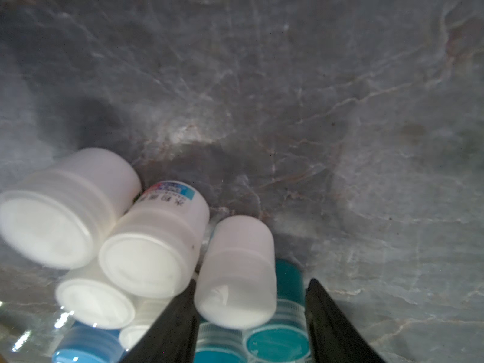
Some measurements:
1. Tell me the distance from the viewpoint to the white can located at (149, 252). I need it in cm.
7.5 cm
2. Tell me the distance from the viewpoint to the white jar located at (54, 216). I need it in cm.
6.8 cm
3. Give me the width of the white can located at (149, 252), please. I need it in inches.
1.3 in
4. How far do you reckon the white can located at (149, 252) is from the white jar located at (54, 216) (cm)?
3.2 cm
